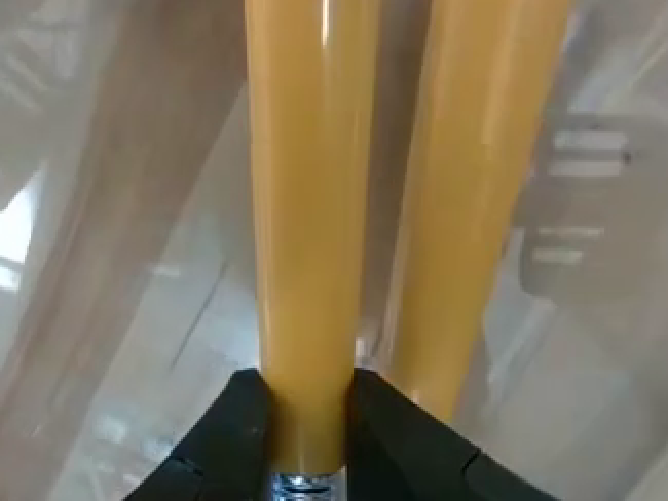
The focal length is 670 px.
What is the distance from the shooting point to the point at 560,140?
11.4cm

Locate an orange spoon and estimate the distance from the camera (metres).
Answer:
(299, 159), 0.089 metres

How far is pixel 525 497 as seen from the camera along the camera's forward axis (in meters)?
0.067

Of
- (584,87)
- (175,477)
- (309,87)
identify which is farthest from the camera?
(584,87)

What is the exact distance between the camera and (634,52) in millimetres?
110

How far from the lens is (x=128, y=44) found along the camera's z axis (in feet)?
0.360

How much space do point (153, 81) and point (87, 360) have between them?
0.058m

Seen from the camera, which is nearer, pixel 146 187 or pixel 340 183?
pixel 340 183

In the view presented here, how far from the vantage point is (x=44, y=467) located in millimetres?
139

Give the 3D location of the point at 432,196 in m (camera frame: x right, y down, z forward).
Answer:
(0.014, -0.008, 0.104)

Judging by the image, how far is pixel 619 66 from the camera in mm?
110

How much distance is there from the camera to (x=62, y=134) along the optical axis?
11.5 centimetres

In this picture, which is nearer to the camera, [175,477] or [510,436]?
[175,477]

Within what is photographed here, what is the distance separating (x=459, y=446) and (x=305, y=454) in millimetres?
30

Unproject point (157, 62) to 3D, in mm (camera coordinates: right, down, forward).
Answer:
(-30, -32, 111)

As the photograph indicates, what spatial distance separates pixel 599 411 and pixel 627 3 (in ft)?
0.234

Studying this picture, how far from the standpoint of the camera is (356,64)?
0.285 ft
